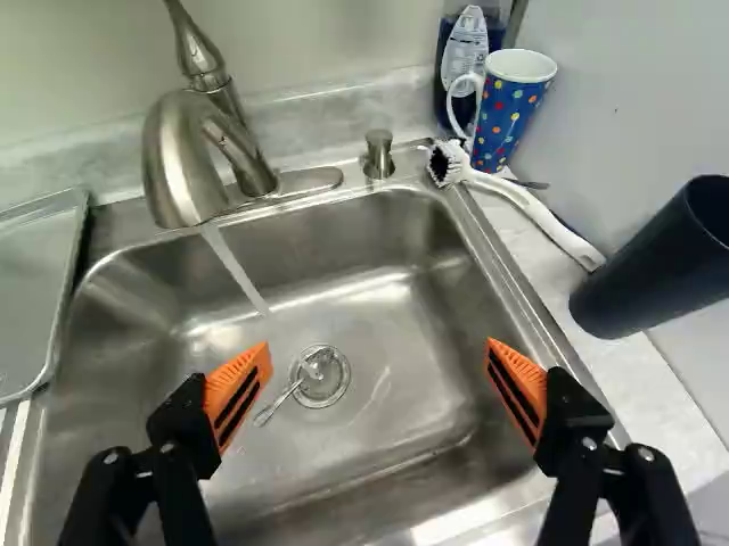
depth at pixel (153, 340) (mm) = 449
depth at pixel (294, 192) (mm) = 427
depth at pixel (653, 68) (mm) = 245
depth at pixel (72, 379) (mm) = 310
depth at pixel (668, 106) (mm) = 242
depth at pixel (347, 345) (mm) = 527
